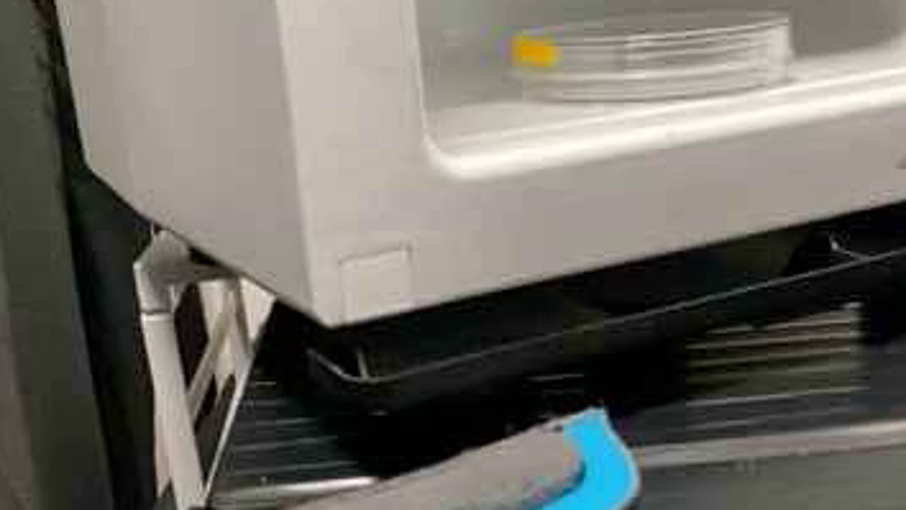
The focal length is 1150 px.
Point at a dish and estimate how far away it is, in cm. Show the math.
Position in the image: (656, 49)
Edges: (510, 68), (791, 48)
Span in pixels = √((791 - 510)² + (68 - 48)²) = 282 px
True span ≈ 9.3 cm
Depth = focal length · true span / span in pixels = 1150 · 9.3 / 282 = 37.9 cm
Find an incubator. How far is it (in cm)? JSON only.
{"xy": [236, 6], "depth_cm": 28.4}
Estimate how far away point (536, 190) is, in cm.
29.6
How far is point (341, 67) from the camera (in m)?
0.265
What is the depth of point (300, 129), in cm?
26.5
